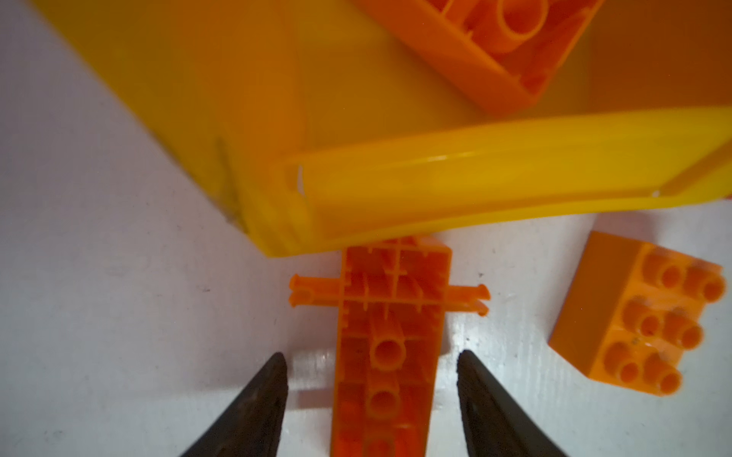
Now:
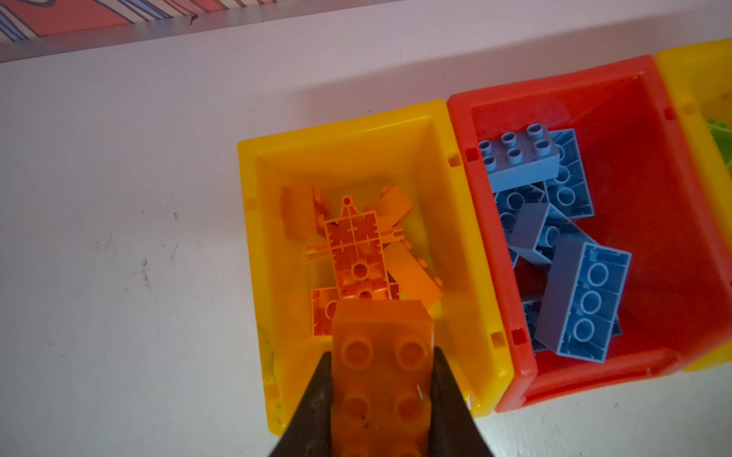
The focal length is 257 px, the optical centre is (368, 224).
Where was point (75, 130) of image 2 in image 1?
out of view
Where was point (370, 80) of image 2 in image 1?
out of view
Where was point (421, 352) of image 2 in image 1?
moved
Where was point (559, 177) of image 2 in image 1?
out of view
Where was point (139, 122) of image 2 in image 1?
out of view
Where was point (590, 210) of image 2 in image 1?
out of view
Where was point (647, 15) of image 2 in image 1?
out of view
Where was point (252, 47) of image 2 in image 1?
out of view
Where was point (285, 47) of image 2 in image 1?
out of view
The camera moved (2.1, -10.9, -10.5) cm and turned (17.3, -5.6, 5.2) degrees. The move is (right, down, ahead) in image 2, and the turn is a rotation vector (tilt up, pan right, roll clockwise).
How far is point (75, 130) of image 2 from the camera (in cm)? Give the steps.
Match in image 1: out of view, so can't triangulate
Depth by eye ≈ 23.5 cm
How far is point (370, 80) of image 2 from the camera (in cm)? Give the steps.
Match in image 1: out of view, so can't triangulate
Depth by eye ≈ 23.5 cm
